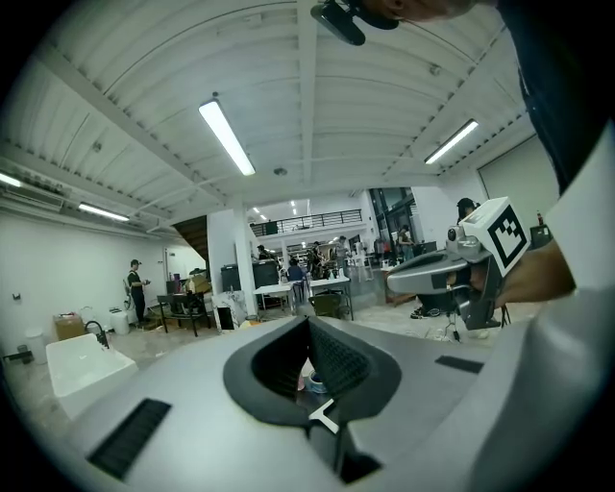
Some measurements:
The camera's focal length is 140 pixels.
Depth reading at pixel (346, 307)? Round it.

I'd estimate 2.8 meters.

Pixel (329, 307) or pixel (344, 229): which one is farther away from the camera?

Pixel (344, 229), I'd say.

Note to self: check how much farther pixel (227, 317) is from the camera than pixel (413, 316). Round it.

Pixel (227, 317) is 0.4 meters farther back.

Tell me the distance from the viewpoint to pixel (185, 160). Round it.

Approximately 1.7 meters.

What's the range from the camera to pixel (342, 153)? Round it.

Roughly 2.3 meters.

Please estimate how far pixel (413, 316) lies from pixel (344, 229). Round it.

3.6 meters

